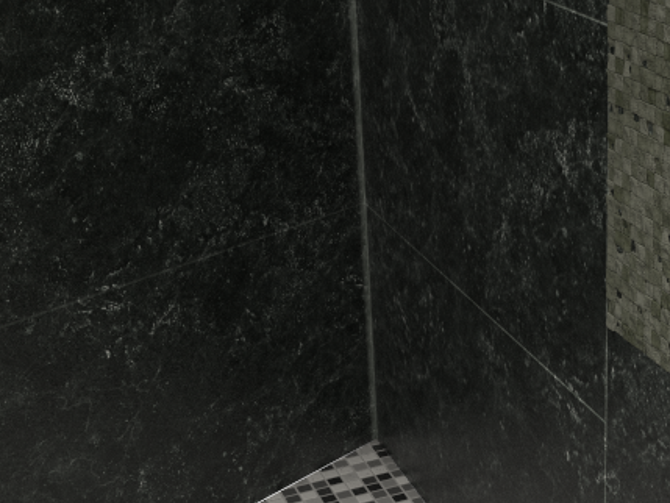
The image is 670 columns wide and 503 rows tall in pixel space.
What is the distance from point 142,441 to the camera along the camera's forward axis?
255 centimetres

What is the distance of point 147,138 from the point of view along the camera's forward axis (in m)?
2.41

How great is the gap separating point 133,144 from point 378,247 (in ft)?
1.83

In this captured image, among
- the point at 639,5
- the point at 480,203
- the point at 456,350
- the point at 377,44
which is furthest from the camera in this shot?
the point at 377,44

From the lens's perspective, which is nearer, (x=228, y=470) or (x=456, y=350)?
(x=456, y=350)

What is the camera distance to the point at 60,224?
2.34m

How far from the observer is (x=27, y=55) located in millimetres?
2232

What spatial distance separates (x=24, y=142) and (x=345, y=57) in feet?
2.15

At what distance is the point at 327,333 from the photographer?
280cm

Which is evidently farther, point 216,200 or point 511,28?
point 216,200

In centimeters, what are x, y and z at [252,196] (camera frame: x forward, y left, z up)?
(259, 14, 10)

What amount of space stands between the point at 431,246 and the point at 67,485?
0.71m

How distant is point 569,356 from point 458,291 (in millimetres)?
433

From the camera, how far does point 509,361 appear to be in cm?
216

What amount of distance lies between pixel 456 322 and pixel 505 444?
24cm

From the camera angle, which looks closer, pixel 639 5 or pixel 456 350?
pixel 639 5

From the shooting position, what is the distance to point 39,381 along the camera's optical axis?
7.82ft

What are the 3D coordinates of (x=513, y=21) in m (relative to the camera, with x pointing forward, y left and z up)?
(1.94, -0.25, 0.33)

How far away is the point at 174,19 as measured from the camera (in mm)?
2392

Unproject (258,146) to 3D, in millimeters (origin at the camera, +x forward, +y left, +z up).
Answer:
(2574, 131, 190)

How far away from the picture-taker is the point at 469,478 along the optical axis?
2436 mm

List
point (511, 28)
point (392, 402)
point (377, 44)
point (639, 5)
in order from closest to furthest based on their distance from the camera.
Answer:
point (639, 5) → point (511, 28) → point (377, 44) → point (392, 402)

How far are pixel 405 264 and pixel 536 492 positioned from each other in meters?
0.61
